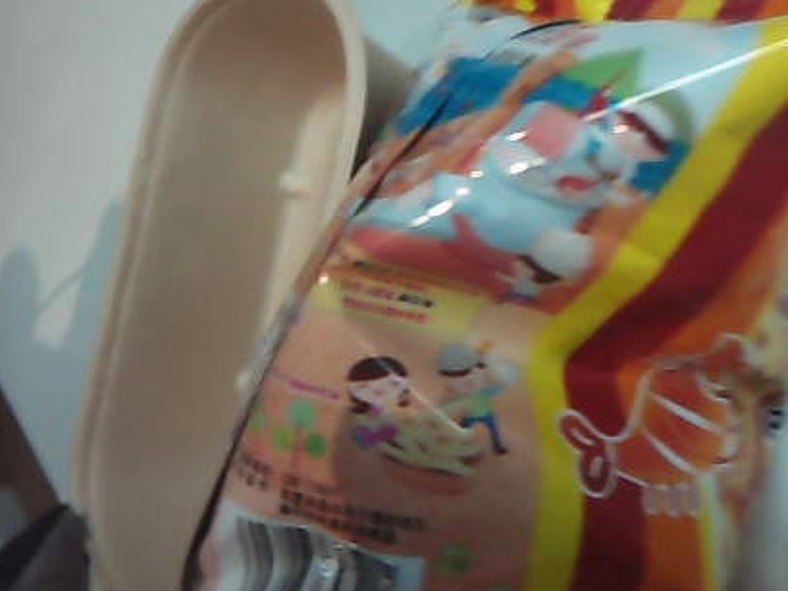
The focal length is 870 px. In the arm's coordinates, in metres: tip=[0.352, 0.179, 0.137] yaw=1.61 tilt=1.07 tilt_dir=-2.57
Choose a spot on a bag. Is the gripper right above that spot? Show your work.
Bag: at (607, 339)
Going straight down, the gripper lands at: (730, 510)
Gap right in the picture ≈ -0.005 m
Gap up in the picture ≈ 0.024 m
Picture right, in the arm's axes = (cos(yaw), sin(yaw)) = (cos(1.61), sin(1.61)) = (-0.039, 0.999)
Picture up, in the arm's axes = (-sin(yaw), cos(yaw)) = (-0.999, -0.039)
Move = gap right × picture right + gap up × picture up = -0.005 × (-0.039, 0.999) + 0.024 × (-0.999, -0.039) = (-0.024, -0.006) m
Goal = tip + move = (0.352, 0.179) + (-0.024, -0.006) = (0.328, 0.173) m
Length of the move = √((-0.024)² + (-0.006)²) = 0.025 m
Lined up (within 0.02 m)? 0.025 ≥ 0.02, so no
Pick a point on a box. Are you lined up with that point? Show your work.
Box: at (212, 303)
Going straight down, the gripper lands at: (730, 510)
Gap right in the picture ≈ -0.193 m
Gap up in the picture ≈ 0.055 m
Picture right, in the arm's axes = (cos(yaw), sin(yaw)) = (cos(1.61), sin(1.61)) = (-0.039, 0.999)
Picture up, in the arm's axes = (-sin(yaw), cos(yaw)) = (-0.999, -0.039)
Move = gap right × picture right + gap up × picture up = -0.193 × (-0.039, 0.999) + 0.055 × (-0.999, -0.039) = (-0.047, -0.195) m
Goal = tip + move = (0.352, 0.179) + (-0.047, -0.195) = (0.305, -0.016) m
Length of the move = √((-0.047)² + (-0.195)²) = 0.201 m
Lined up (within 0.02 m)? 0.201 ≥ 0.02, so no
